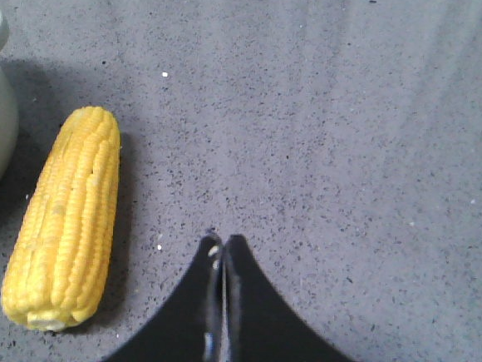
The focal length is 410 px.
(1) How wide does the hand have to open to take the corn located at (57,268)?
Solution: about 4.9 centimetres
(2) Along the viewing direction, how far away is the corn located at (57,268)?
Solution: about 20.5 centimetres
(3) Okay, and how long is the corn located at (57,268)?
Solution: about 15.1 centimetres
